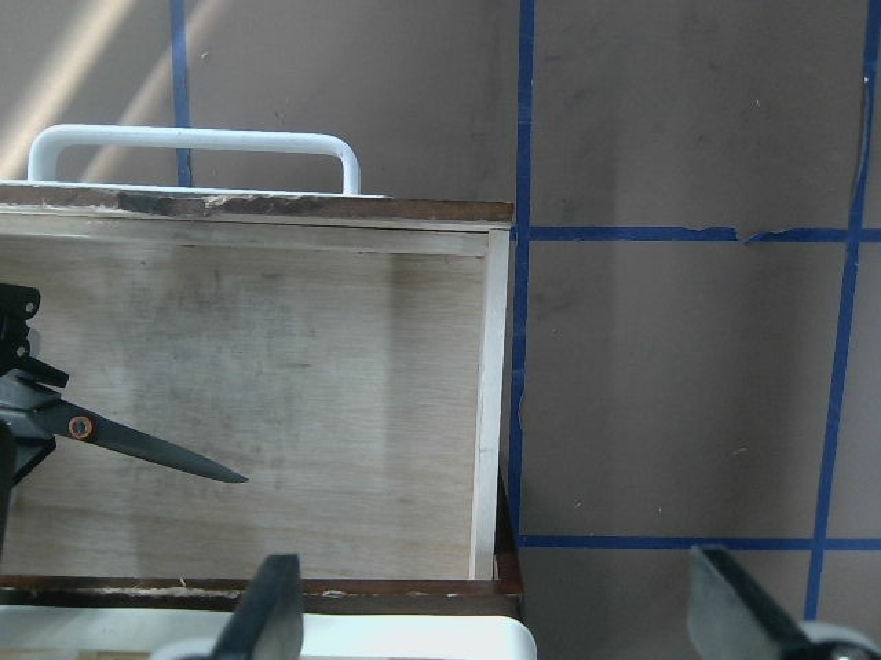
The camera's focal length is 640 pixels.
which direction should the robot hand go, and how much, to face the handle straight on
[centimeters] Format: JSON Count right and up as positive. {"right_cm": -20.2, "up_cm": 13.8}
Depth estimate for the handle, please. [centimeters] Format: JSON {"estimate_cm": 31.6}
